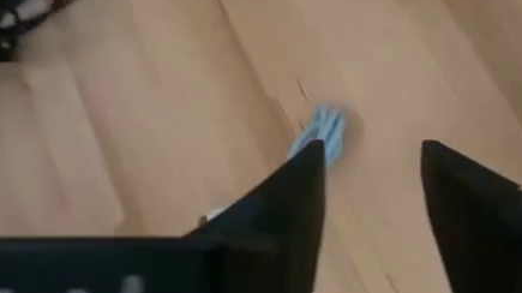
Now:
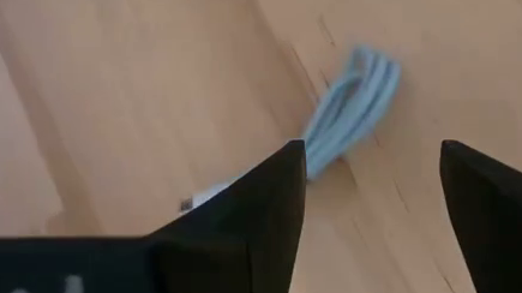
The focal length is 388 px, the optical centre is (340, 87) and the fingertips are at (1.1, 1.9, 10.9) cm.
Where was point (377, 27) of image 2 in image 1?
[336, 84]
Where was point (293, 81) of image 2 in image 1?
[278, 126]
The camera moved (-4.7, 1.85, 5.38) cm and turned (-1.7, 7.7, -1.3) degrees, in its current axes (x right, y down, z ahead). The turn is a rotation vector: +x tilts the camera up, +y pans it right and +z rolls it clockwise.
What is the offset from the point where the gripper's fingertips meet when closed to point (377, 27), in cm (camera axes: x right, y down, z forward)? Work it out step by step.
Match in image 1: (336, 84)
Lens distortion: small
Without the rotation = (336, 84) rotated by (1.7, -7.7, 1.3) degrees = (284, 72)
Disparity in x = 284 - 377 = -93 px
Pixels from centre = 284 - 340 = -56 px
Depth = (focal length · move right - pixels from centre · move ahead) / disparity = (388 · (-4.7) - (-56) · 5.38) / (-93) = (-1823.6 - (-301.28)) / (-93) = -1522.32 / (-93) = 16.4 cm
Right of the camera = (x - centre x) · depth / focal length = (377 - 340) · 16.4 / 388 = 1.6 cm
Down from the camera = (y - centre y) · depth / focal length = (27 - 87) · 16.4 / 388 = -2.5 cm
Offset = (right, down, depth) - fingertips = (1.6, -2.5, 16.4) - (1.1, 1.9, 10.9) = (0.5, -4.4, 5.5) cm
Between the fingers? no
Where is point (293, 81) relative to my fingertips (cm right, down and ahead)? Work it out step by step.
Match in image 1: (278, 126)
Lens distortion: small
Without the rotation = (278, 126) rotated by (1.7, -7.7, 1.3) degrees = (222, 113)
Disparity in x = 222 - 293 = -71 px
Pixels from centre = 222 - 340 = -118 px
Depth = (focal length · move right - pixels from centre · move ahead) / disparity = (388 · (-4.7) - (-118) · 5.38) / (-71) = (-1823.6 - (-634.84)) / (-71) = -1188.76 / (-71) = 16.7 cm
Right of the camera = (x - centre x) · depth / focal length = (293 - 340) · 16.7 / 388 = -2.0 cm
Down from the camera = (y - centre y) · depth / focal length = (81 - 87) · 16.7 / 388 = -0.3 cm
Offset = (right, down, depth) - fingertips = (-2.0, -0.3, 16.7) - (1.1, 1.9, 10.9) = (-3.1, -2.2, 5.8) cm
Between the fingers? no
